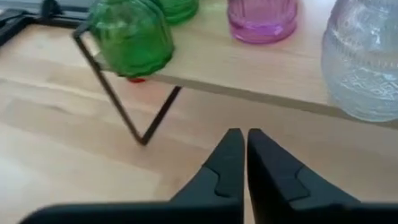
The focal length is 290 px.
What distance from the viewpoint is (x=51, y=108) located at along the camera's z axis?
481 millimetres

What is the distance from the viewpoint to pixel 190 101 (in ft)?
1.42

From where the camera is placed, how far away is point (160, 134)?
0.41 meters

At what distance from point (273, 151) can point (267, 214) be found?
17mm

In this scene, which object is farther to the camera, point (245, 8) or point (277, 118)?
point (277, 118)

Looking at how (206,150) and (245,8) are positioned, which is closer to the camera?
(245,8)

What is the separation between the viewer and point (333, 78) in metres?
0.19

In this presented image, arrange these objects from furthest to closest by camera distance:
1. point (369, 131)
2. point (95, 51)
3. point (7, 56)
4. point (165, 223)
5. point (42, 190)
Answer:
point (7, 56) → point (42, 190) → point (369, 131) → point (95, 51) → point (165, 223)

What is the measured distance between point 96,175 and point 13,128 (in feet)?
0.60

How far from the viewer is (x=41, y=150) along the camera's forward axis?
1.409ft

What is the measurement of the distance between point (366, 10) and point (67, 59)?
1.753ft

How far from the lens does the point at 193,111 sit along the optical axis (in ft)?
1.37

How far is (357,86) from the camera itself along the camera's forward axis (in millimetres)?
174

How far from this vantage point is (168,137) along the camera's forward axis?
398 millimetres

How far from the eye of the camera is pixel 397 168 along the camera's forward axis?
0.31 metres

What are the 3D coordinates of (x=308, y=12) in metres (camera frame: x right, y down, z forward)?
(0.106, -0.097, 0.271)

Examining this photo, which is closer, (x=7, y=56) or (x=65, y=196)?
(x=65, y=196)

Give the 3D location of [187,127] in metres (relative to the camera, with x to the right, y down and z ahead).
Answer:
(-0.014, 0.021, 0.402)

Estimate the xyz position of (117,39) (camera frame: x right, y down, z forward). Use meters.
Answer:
(-0.064, -0.057, 0.233)

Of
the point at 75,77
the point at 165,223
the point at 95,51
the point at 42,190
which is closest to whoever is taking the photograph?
the point at 165,223

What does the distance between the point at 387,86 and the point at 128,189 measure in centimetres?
29.9

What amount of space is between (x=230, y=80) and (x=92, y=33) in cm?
12.0
